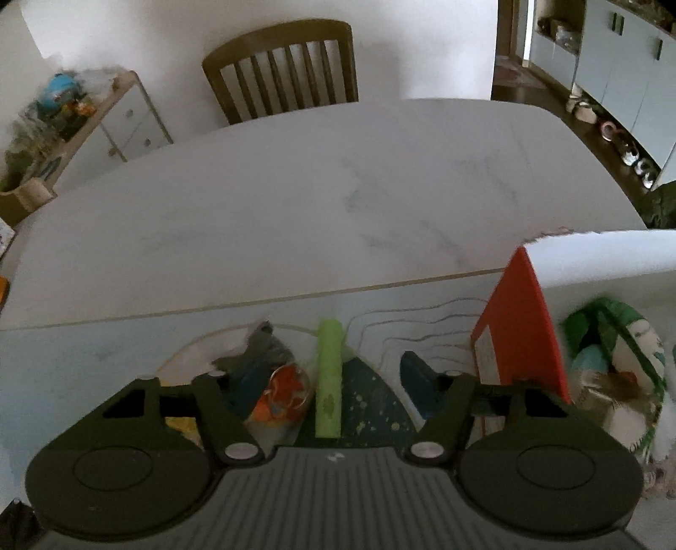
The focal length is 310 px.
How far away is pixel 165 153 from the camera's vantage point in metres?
0.412

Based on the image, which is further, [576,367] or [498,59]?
[498,59]

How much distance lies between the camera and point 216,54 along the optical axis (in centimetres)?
69.1

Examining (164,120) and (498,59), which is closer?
(164,120)

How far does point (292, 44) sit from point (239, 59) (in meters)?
0.159

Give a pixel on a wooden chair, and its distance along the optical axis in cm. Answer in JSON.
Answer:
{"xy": [293, 68], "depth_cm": 80.6}

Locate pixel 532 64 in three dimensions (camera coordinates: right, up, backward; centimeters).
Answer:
(167.9, 184.7, -181.2)

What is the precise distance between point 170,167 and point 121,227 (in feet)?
0.367

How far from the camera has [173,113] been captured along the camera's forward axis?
3.116 ft

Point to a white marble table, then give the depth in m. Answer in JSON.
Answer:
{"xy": [296, 203], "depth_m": 0.301}

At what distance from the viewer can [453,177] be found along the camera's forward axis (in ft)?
0.953

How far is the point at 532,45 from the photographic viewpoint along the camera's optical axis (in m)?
1.673

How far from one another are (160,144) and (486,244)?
45.73 inches

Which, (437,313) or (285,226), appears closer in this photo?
(437,313)

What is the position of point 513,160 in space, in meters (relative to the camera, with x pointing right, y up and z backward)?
(0.198, 0.136, -0.294)

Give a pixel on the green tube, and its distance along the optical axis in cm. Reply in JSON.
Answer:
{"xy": [328, 377], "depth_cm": 19.6}

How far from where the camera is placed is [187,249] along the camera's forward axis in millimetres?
297

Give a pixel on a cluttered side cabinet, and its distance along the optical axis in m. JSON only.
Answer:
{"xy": [85, 123], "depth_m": 0.634}

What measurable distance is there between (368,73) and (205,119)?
2.026 ft

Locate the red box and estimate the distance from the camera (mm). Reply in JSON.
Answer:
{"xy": [524, 330], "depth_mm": 121}

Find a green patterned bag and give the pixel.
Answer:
(621,364)

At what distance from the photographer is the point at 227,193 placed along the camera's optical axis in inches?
12.95

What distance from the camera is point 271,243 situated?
0.281 meters
